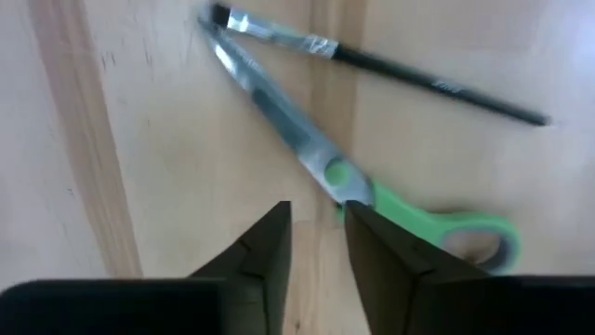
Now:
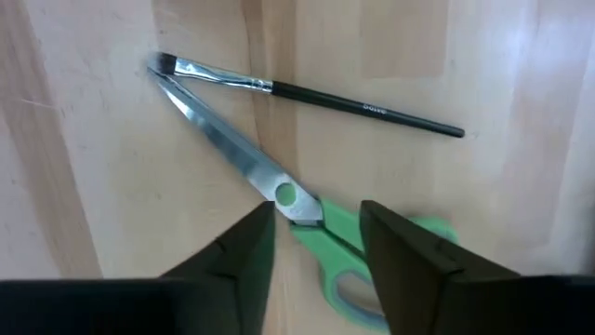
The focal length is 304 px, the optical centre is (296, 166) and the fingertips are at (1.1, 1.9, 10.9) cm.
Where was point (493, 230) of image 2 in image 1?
[559, 235]
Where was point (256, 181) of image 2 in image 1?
[304, 156]
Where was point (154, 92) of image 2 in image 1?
[202, 47]
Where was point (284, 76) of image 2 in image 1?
[349, 37]
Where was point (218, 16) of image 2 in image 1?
out of view
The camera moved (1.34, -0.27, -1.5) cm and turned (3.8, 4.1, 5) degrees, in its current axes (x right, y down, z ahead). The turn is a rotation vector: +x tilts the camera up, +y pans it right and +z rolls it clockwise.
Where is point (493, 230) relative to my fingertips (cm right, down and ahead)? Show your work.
Same point in image 1: (559, 235)
Lens distortion: small
Corrected for the turn = (559, 235) rotated by (-3.8, -4.1, -5) degrees = (532, 230)
Shift in x = 532 - 493 = 39 px
Pixels from centre = 532 - 296 = 236 px
Depth = (focal length · move right - pixels from centre · move ahead) / shift = (304 · 1.34 - 236 · (-1.5)) / 39 = (407.36 - (-354)) / 39 = 761.36 / 39 = 19.5 cm
Right of the camera = (x - centre x) · depth / focal length = (493 - 296) · 19.5 / 304 = 12.6 cm
Down from the camera = (y - centre y) · depth / focal length = (230 - 166) · 19.5 / 304 = 4.1 cm
Offset = (right, down, depth) - fingertips = (12.6, 4.1, 19.5) - (1.1, 1.9, 10.9) = (11.5, 2.2, 8.6) cm
Between the fingers? no
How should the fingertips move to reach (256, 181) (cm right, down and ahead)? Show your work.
Same point in image 1: (304, 156)
Lens distortion: small
Corrected for the turn = (304, 156) rotated by (-3.8, -4.1, -5) degrees = (282, 176)
Shift in x = 282 - 256 = 26 px
Pixels from centre = 282 - 296 = -14 px
Depth = (focal length · move right - pixels from centre · move ahead) / shift = (304 · 1.34 - (-14) · (-1.5)) / 26 = (407.36 - 21) / 26 = 386.36 / 26 = 14.9 cm
Right of the camera = (x - centre x) · depth / focal length = (256 - 296) · 14.9 / 304 = -2.0 cm
Down from the camera = (y - centre y) · depth / focal length = (181 - 166) · 14.9 / 304 = 0.7 cm
Offset = (right, down, depth) - fingertips = (-2.0, 0.7, 14.9) - (1.1, 1.9, 10.9) = (-3.1, -1.2, 4.0) cm
Between the fingers? no
